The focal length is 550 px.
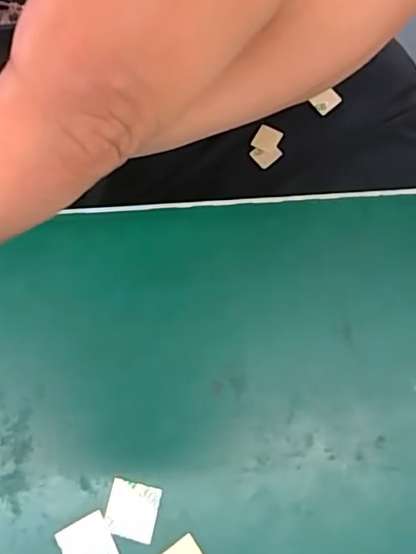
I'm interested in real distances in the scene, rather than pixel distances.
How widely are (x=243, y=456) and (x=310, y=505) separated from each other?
0.080ft

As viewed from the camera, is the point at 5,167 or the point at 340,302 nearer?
the point at 5,167

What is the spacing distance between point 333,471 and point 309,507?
0.01 meters

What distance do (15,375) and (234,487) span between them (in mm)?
79

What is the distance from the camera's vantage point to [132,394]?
0.18 meters

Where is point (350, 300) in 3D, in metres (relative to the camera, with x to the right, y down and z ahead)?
(0.049, 0.007, 0.194)

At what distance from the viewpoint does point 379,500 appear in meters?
0.18

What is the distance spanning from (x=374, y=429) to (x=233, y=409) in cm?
4.5

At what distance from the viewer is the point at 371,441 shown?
185mm

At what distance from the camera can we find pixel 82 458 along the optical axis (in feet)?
0.59

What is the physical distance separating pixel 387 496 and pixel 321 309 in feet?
0.20

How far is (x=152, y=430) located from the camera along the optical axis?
0.18 meters

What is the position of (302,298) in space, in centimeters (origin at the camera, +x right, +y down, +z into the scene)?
(3.2, 0.7, 19.4)

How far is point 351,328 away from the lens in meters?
0.19

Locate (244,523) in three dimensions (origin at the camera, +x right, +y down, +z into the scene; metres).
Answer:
(0.011, 0.074, 0.178)

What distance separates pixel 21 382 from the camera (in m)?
0.18

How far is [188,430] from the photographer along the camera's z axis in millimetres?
183

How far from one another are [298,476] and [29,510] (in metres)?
0.08

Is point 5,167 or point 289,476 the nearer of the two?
point 5,167

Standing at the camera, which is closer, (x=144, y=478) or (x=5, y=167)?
(x=5, y=167)

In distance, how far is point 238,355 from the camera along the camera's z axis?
18.9 centimetres
